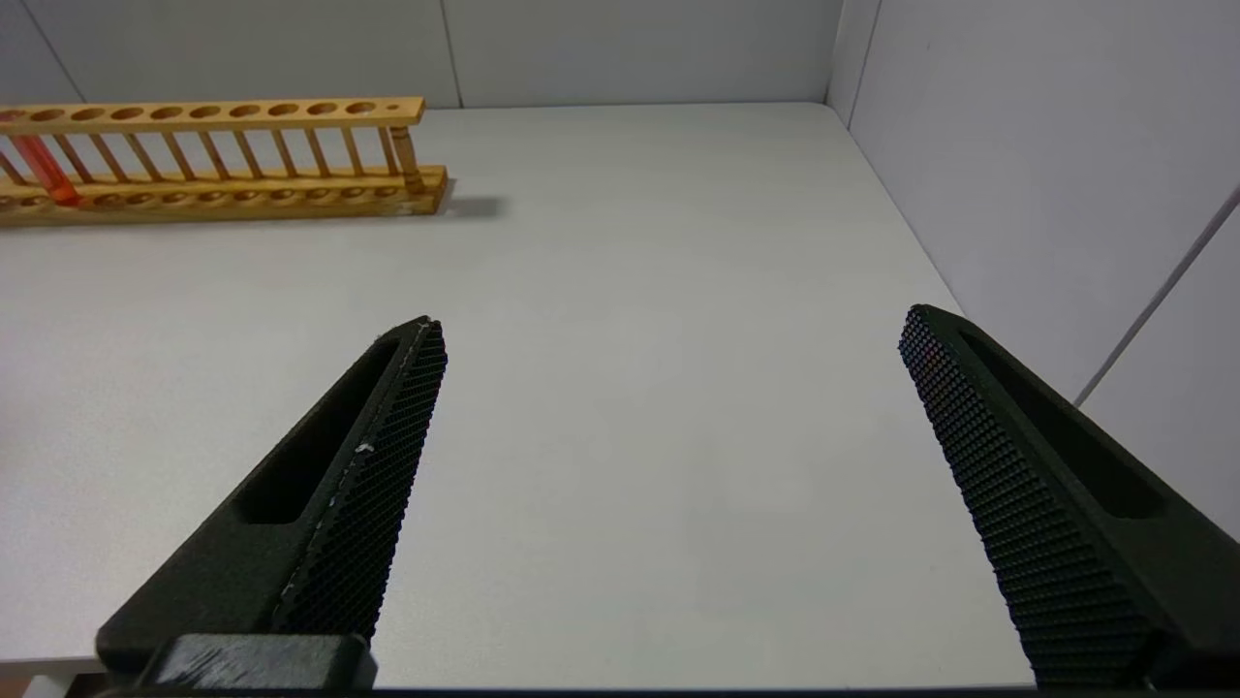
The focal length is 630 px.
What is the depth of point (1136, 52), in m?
0.28
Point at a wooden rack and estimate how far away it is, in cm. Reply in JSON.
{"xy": [393, 187], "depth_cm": 51.4}
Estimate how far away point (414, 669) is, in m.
0.22
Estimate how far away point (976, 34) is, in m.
0.41
